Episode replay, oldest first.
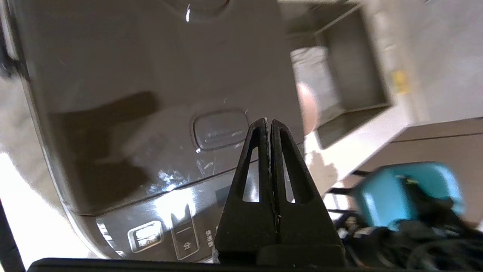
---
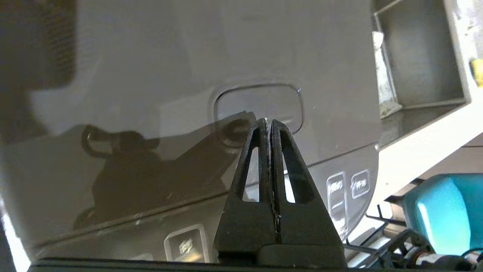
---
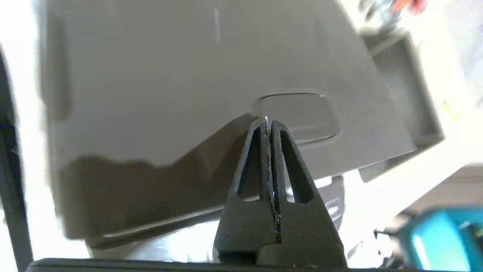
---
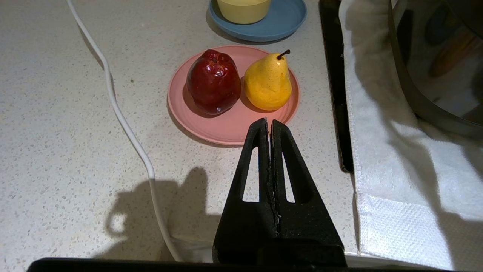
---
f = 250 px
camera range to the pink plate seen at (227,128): 36.2 centimeters
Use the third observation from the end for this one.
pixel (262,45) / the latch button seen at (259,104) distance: 3.9 centimeters
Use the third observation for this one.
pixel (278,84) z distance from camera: 15.9 centimeters
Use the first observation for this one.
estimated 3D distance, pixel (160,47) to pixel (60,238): 27.7 centimeters
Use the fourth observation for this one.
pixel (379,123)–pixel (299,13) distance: 29.5 centimeters
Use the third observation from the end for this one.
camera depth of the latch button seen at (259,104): 15.9 centimeters
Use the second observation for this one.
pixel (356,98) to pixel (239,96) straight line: 10.8 centimeters
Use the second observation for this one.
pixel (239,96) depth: 15.3 centimeters
